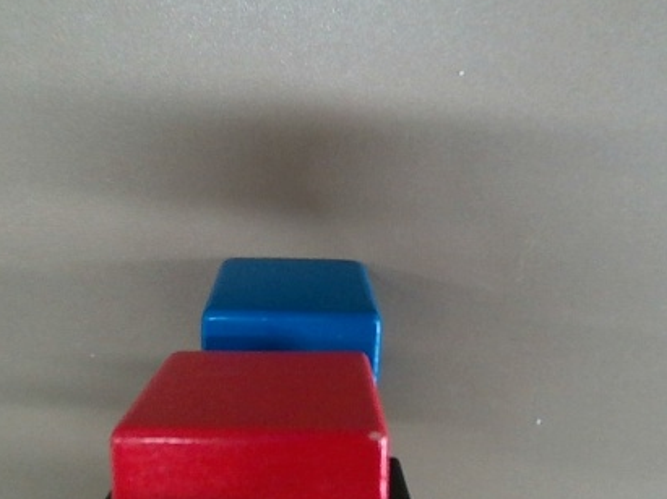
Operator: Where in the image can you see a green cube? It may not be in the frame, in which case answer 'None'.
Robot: None
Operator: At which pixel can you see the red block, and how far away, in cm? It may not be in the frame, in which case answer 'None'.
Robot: (250, 493), 12 cm
